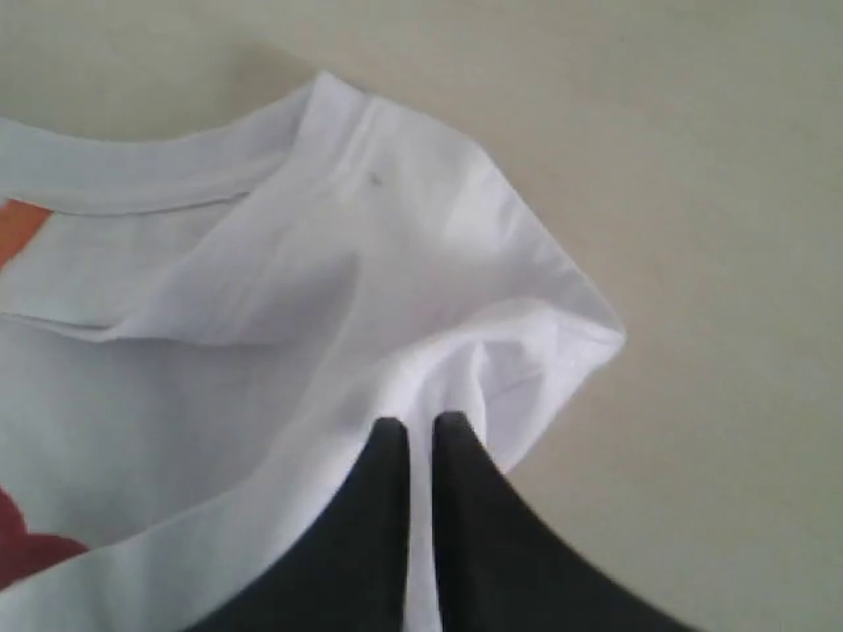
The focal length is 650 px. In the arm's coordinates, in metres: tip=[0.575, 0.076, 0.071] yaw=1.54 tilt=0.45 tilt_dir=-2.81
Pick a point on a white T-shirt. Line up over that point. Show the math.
White T-shirt: at (258, 286)
Where the gripper would land: (458, 425)
Offset right in the picture: about -0.057 m
Offset up in the picture: about 0.037 m
Picture right, in the arm's axes = (cos(yaw), sin(yaw)) = (cos(1.54), sin(1.54)) = (0.031, 1.000)
Picture up, in the arm's axes = (-sin(yaw), cos(yaw)) = (-1.000, 0.031)
Move = offset right * picture right + offset up * picture up = -0.057 * (0.031, 1.000) + 0.037 * (-1.000, 0.031) = (-0.039, -0.056) m
Goal = tip + move = (0.575, 0.076) + (-0.039, -0.056) = (0.536, 0.020) m
Distance to move = sqrt((-0.039)^2 + (-0.056)^2) = 0.068 m
Lined up to begin with (within 0.02 m)? 0.068 >= 0.02, so no
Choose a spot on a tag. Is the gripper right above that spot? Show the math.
Tag: at (21, 220)
Where the gripper would land: (458, 425)
Offset right in the picture: about -0.137 m
Offset up in the picture: about 0.058 m
Picture right, in the arm's axes = (cos(yaw), sin(yaw)) = (cos(1.54), sin(1.54)) = (0.031, 1.000)
Picture up, in the arm's axes = (-sin(yaw), cos(yaw)) = (-1.000, 0.031)
Move = offset right * picture right + offset up * picture up = -0.137 * (0.031, 1.000) + 0.058 * (-1.000, 0.031) = (-0.062, -0.135) m
Goal = tip + move = (0.575, 0.076) + (-0.062, -0.135) = (0.513, -0.059) m
Distance to move = sqrt((-0.062)^2 + (-0.135)^2) = 0.149 m
Lined up (within 0.02 m)? 0.149 >= 0.02, so no
